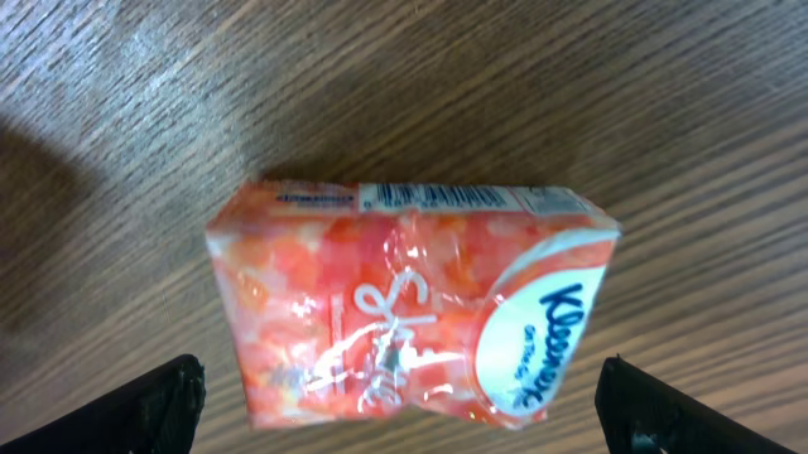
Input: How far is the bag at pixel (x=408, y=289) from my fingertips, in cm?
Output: Approximately 3.2 centimetres
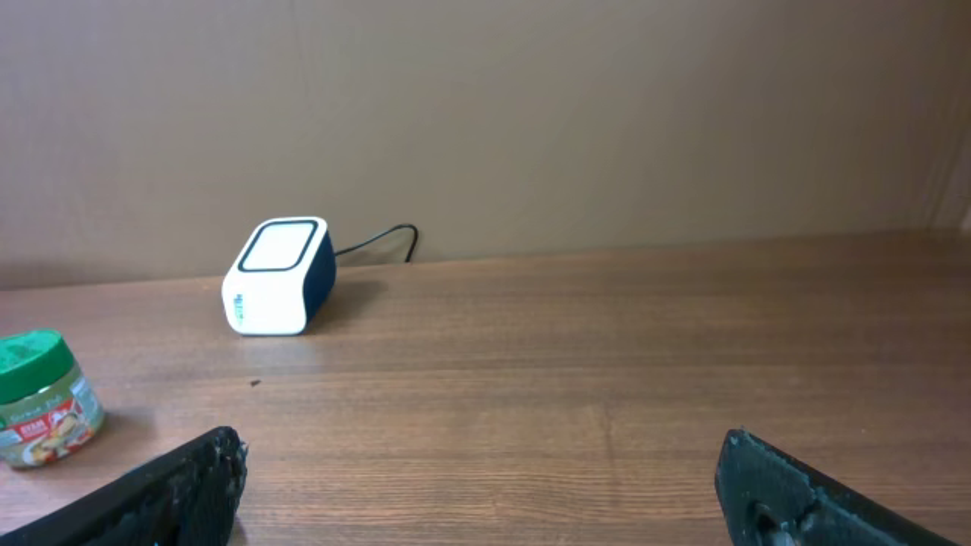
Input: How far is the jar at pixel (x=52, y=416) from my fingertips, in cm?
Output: Approximately 41.5 centimetres
